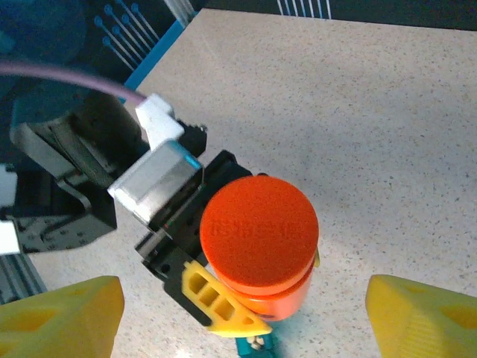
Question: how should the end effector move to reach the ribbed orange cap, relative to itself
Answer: 0.7 centimeters right, then 0.2 centimeters up, then 3.4 centimeters forward

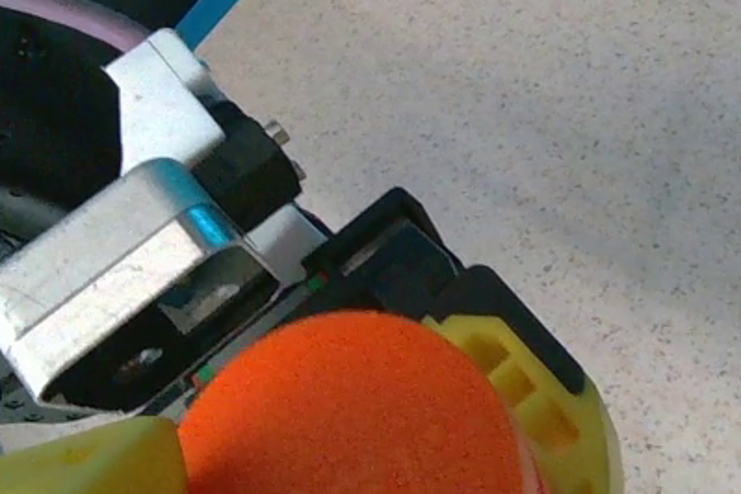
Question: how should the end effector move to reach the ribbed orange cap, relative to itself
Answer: 1.7 centimeters left, then 0.3 centimeters down, then 0.4 centimeters back

